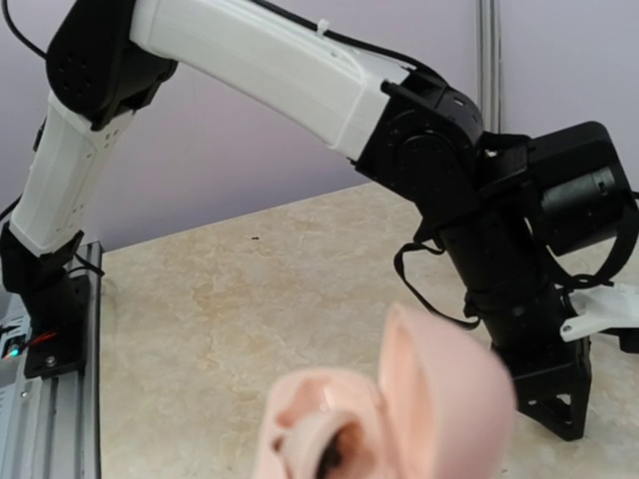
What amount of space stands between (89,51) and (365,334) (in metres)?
0.362

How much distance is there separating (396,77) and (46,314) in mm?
479

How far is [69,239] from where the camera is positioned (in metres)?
0.509

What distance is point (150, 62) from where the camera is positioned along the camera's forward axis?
0.358 metres

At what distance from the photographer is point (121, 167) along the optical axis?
2.485 feet

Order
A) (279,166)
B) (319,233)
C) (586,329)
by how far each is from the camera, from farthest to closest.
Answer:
(279,166)
(319,233)
(586,329)

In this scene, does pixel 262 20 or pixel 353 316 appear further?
pixel 353 316

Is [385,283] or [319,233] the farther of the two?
[319,233]

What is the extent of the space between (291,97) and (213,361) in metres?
0.301

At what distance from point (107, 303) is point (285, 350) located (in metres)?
0.262

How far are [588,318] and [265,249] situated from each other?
46.0cm

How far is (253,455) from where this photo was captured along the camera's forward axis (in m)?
0.394

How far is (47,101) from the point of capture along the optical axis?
67.7 cm

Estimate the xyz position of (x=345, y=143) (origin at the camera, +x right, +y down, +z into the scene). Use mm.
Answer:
(19, -58, 302)

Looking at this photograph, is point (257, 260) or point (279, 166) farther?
point (279, 166)

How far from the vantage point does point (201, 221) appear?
84.0 cm

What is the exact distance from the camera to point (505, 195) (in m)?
0.292

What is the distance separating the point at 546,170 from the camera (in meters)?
0.272

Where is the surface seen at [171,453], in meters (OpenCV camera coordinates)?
(-0.121, 0.181, 0.403)

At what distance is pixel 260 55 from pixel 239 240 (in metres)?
0.449

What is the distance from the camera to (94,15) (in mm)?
306

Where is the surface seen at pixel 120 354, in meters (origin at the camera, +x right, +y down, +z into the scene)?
(-0.211, 0.125, 0.528)

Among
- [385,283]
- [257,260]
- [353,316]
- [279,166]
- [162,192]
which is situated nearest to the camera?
[353,316]
